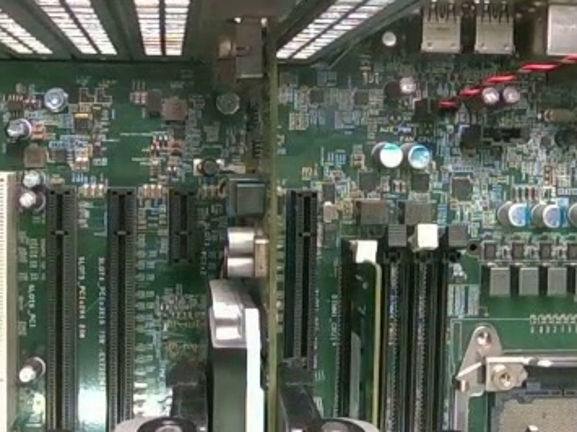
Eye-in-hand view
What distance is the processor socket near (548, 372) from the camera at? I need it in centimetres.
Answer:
24.6 centimetres.
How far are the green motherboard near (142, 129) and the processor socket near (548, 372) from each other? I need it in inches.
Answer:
6.6 inches.
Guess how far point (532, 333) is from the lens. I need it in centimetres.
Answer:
24.5 centimetres.
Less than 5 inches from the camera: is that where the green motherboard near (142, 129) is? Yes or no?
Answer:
No.
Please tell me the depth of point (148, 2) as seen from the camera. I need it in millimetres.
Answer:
126 millimetres.
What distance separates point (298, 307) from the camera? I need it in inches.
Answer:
8.9 inches.
